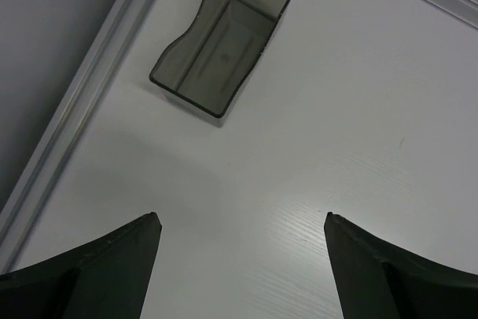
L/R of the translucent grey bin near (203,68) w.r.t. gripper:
Left
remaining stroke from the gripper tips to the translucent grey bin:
0.250 metres
